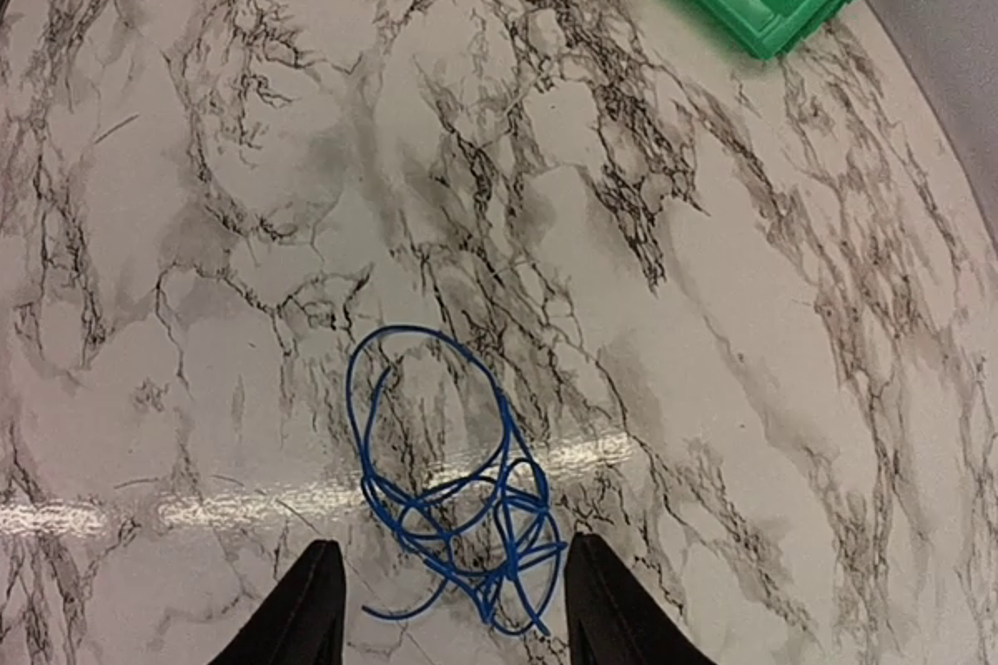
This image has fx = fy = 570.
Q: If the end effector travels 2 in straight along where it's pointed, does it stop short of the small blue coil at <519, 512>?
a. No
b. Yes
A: b
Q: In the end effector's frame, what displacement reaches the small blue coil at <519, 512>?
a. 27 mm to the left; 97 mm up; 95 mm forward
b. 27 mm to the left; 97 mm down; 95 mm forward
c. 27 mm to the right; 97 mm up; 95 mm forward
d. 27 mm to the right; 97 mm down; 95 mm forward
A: d
